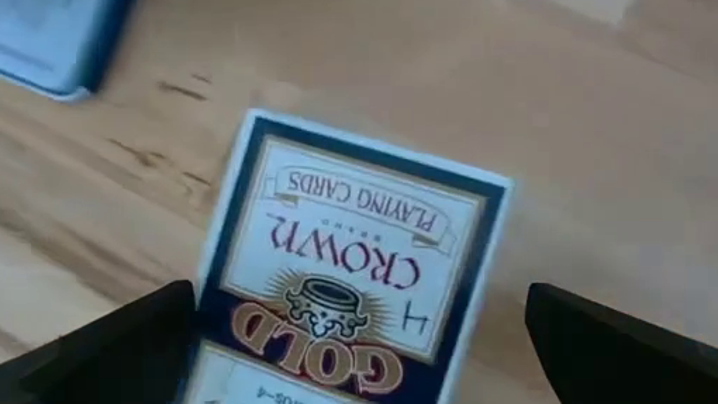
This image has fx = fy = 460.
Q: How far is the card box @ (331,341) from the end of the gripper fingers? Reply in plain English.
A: Straight-line range from the fingertips to the card box @ (331,341): 1.7 cm.
